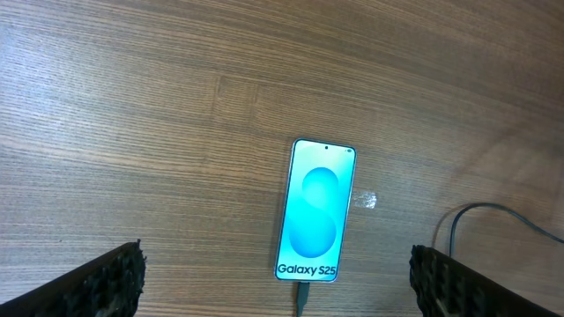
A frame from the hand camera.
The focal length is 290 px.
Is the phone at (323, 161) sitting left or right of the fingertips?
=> right
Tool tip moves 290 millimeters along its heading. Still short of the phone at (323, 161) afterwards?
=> No
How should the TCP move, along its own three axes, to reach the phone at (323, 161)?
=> 43 millimeters to the right, 60 millimeters down, 193 millimeters forward
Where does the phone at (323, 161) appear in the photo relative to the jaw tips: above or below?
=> Above
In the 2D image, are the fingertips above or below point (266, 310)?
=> Above
